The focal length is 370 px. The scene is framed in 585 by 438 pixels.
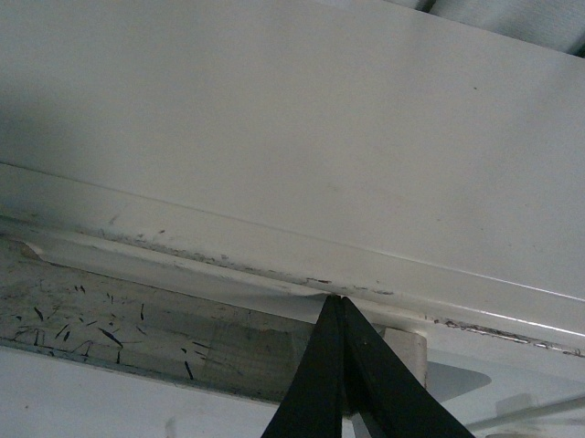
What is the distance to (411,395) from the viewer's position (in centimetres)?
6.5

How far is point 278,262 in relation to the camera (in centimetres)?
9.2

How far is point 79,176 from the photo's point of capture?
3.74 inches

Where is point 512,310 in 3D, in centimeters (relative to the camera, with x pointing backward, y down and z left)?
(-9.4, 2.3, -5.7)

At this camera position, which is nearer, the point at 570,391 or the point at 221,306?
the point at 221,306

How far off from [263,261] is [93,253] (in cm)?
4.4

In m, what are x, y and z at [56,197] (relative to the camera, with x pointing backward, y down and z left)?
(-0.091, -0.007, 0.060)

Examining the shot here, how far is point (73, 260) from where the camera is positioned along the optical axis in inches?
3.86

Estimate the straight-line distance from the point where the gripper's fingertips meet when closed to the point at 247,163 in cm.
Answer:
4.6

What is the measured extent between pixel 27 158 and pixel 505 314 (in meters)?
0.132

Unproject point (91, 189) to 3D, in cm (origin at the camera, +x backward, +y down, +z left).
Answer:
(-9.4, -0.9, 5.2)

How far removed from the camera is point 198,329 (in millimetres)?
100

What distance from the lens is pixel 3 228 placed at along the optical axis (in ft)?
0.300

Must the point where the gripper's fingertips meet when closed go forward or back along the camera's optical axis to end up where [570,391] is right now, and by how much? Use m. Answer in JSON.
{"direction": "forward", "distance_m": 0.034}

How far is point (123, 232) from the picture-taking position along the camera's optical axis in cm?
9.0

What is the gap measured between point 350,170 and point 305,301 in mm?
44

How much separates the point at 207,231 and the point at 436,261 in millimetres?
62

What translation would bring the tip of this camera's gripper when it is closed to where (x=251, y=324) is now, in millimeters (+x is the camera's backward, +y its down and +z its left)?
(-2, 6, 19)

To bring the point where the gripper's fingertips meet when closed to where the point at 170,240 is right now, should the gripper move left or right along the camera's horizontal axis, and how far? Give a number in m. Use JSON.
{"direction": "left", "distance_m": 0.038}

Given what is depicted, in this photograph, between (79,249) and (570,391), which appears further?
(570,391)

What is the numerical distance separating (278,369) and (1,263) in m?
0.080

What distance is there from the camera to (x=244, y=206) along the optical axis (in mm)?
98

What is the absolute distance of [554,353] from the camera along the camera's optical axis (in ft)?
0.323
